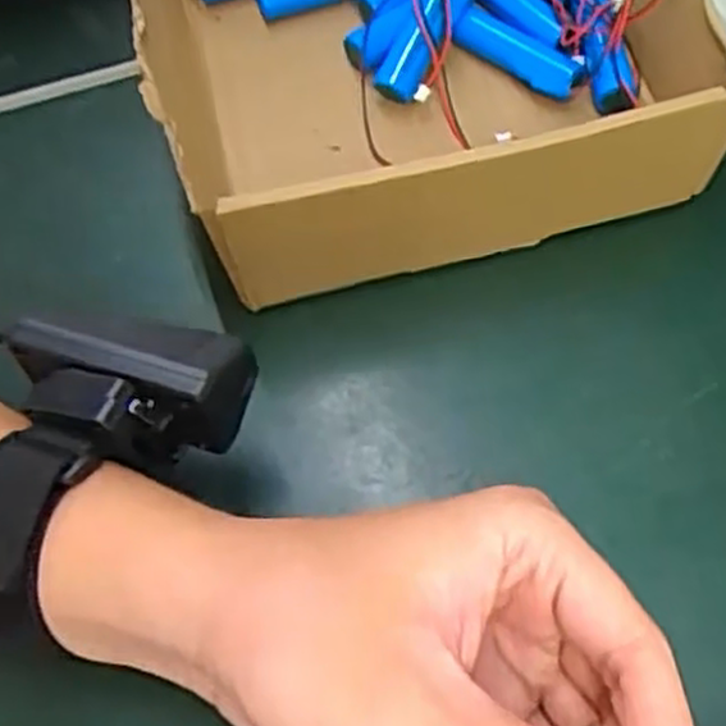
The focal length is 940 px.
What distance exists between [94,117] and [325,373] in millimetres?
178

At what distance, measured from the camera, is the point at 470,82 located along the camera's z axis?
0.412m

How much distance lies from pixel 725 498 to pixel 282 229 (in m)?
0.181

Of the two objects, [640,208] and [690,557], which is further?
[640,208]

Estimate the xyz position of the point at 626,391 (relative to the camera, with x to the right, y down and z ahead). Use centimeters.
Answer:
(10.0, 0.9, 34.4)

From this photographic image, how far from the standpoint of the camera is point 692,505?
325mm

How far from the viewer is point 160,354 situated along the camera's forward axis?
11.48 inches

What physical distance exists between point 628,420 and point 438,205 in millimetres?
105

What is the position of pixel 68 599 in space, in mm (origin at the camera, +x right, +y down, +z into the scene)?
(-75, 60, 261)

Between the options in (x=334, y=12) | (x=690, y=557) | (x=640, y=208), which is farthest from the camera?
(x=334, y=12)

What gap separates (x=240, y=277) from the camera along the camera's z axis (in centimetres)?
34.3

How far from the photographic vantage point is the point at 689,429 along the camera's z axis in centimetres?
33.5

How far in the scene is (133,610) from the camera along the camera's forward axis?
251 mm

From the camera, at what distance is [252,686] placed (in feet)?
0.736

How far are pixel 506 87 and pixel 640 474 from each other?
0.608 feet

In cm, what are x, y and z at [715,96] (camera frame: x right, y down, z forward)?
(12.6, -9.6, 31.5)

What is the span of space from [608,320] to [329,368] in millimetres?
110

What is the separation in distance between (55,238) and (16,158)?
53 mm

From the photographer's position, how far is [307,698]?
0.216 metres

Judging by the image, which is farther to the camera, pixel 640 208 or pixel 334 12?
pixel 334 12

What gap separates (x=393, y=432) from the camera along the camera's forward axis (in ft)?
1.143

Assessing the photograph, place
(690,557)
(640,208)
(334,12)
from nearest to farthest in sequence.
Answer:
(690,557)
(640,208)
(334,12)
